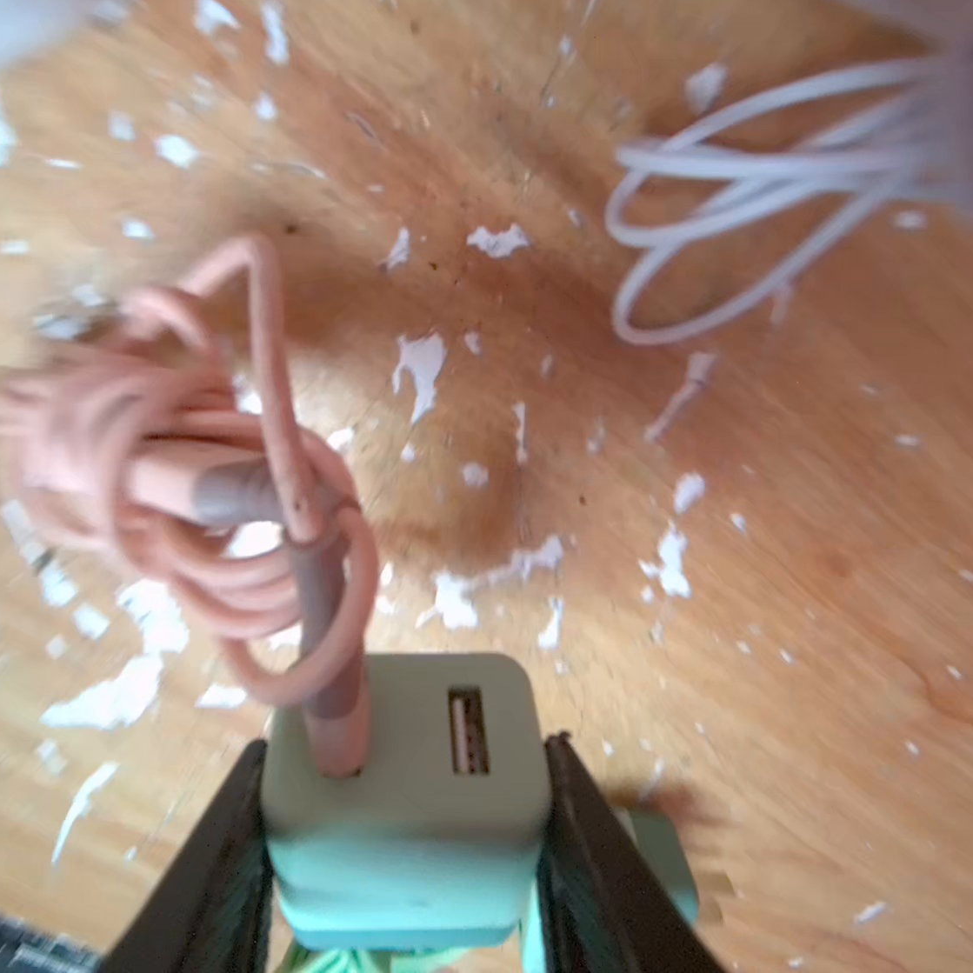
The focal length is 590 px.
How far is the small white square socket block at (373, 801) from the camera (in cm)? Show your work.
True span ≈ 3.8 cm
Edges: (262, 803), (550, 800)
Span in pixels = sqrt((550 - 262)^2 + (803 - 800)^2) = 288 px
Depth = focal length * true span / span in pixels = 590 * 3.8 / 288 = 7.8 cm
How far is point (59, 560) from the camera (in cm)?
15.0
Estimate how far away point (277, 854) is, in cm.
7.8
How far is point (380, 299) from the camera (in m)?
0.12
